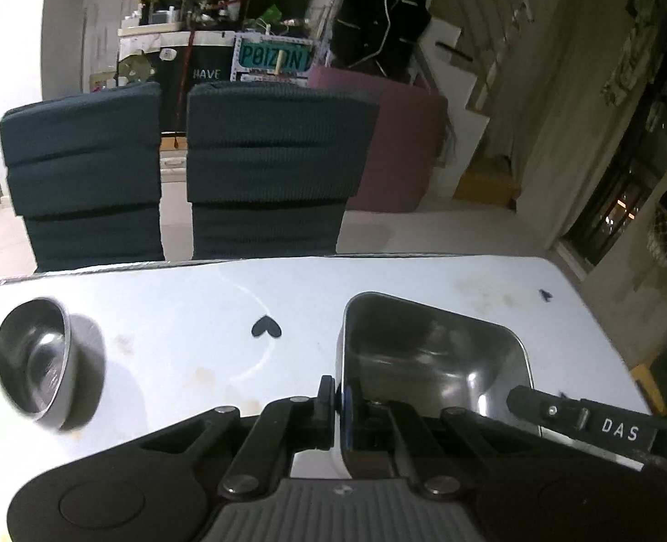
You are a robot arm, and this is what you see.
Prompt: Determine whether the spot at (258,214) is located at a distance greater than 4.3 feet from the camera.
1: No 2: Yes
Response: 1

Prompt: Determine whether the spot at (462,192) is located at a distance greater than 10 feet from the camera.
1: Yes 2: No
Response: 2

Prompt: Determine whether the spot at (196,343) is located at a distance greater than 0.6 feet from the camera.
1: No 2: Yes
Response: 2

Prompt: Determine whether the spot at (280,263) is located at a distance greater than 3 feet from the camera.
1: No 2: Yes
Response: 1

Prompt: Determine whether the spot at (398,176) is located at a distance greater than 3 feet from the camera.
1: Yes 2: No
Response: 1

Prompt: Determine whether the spot at (536,238) is located at a distance greater than 3.1 feet from the camera.
1: No 2: Yes
Response: 2

